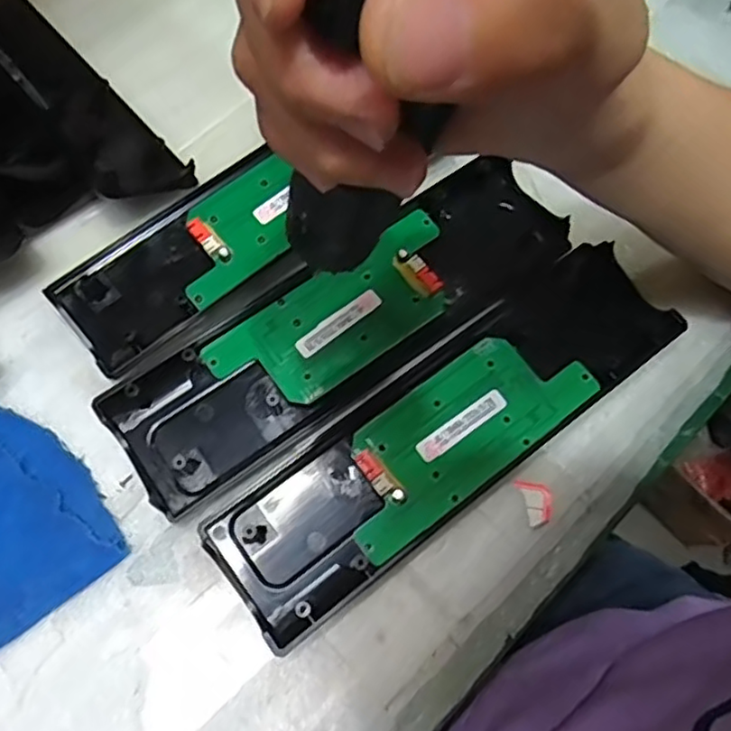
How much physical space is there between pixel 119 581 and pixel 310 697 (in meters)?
0.100

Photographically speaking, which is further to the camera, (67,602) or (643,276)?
(643,276)

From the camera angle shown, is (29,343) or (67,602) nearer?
(67,602)

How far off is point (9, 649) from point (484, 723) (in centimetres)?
26.9

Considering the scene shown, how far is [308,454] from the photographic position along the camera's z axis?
12.23 inches

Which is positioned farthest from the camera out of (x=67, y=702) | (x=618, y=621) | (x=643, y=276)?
(x=618, y=621)

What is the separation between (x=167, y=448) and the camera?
1.016ft

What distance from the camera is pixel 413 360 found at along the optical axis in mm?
328

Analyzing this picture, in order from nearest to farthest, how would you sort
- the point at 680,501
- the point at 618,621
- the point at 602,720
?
the point at 602,720 < the point at 618,621 < the point at 680,501

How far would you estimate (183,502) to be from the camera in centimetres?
30.3

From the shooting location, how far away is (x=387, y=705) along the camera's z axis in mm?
285

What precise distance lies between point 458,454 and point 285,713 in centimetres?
13.4

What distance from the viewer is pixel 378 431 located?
12.16 inches

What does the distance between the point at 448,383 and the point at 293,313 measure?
0.280 ft

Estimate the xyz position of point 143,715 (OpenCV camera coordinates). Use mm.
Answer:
(-93, 147, 272)

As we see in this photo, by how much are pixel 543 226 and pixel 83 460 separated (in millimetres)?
263

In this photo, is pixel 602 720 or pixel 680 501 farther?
pixel 680 501

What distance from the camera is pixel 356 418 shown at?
1.043ft

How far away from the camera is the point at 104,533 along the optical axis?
297 millimetres

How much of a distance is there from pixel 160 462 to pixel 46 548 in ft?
0.196

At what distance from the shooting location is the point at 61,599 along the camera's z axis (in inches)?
11.18

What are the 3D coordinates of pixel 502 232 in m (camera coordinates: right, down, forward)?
(0.074, -0.072, 0.349)

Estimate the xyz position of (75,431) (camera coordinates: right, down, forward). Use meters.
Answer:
(-0.140, 0.032, 0.313)
